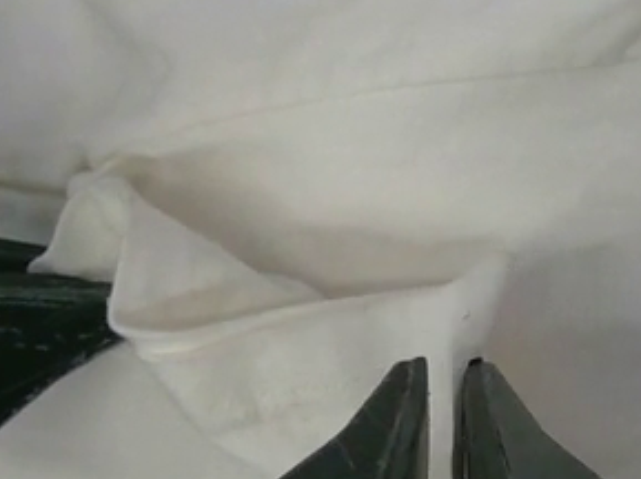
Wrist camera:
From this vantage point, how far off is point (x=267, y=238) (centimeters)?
21.4
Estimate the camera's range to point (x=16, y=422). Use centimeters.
29.9
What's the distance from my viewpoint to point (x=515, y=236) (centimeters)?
18.1
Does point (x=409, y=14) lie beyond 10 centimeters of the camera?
Yes.
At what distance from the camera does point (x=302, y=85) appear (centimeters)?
20.4
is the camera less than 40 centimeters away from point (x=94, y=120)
Yes.
